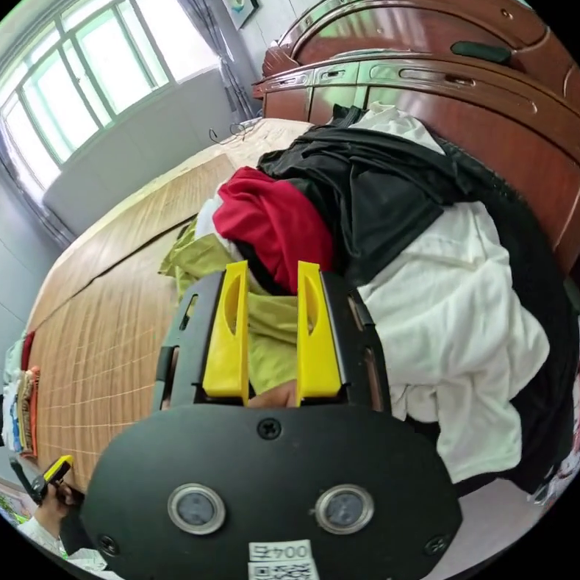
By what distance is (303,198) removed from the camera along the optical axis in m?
0.21

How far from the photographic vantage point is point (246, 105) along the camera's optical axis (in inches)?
59.86

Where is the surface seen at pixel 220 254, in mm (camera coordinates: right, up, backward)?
(-84, 42, -235)

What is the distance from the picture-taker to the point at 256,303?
20.0 cm

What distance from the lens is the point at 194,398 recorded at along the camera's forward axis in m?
0.06

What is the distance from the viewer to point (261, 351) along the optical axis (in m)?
0.20

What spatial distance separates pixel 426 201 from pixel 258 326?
218 mm

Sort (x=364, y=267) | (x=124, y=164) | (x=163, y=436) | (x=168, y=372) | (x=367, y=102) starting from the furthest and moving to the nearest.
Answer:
(x=124, y=164) → (x=367, y=102) → (x=364, y=267) → (x=168, y=372) → (x=163, y=436)

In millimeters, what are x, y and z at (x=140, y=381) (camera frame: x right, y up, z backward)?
(-301, -192, -329)

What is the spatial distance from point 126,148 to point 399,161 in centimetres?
244.6

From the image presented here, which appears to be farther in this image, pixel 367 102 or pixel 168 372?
pixel 367 102

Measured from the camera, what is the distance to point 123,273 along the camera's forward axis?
55.7 centimetres

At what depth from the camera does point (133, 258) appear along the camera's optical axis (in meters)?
0.59

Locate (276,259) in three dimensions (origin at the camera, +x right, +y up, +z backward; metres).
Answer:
(-0.015, 0.032, -0.215)

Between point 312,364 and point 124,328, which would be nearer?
point 312,364

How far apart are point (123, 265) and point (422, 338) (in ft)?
2.75

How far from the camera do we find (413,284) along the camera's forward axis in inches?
6.72

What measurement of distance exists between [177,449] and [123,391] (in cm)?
46.2

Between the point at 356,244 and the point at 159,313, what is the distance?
0.44 meters

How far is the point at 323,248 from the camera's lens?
21.3cm

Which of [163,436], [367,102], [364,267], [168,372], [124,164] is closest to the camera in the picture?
[163,436]

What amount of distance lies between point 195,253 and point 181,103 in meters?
2.24
